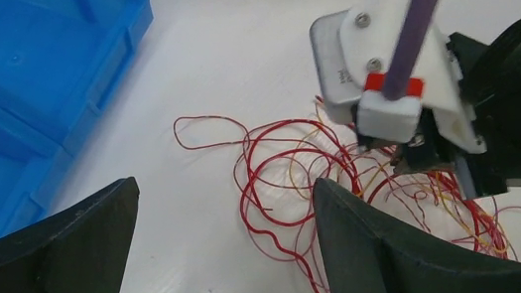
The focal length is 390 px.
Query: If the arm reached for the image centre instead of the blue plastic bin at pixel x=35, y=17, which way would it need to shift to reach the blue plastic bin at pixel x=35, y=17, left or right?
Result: left
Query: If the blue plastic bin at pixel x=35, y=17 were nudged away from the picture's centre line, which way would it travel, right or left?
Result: left
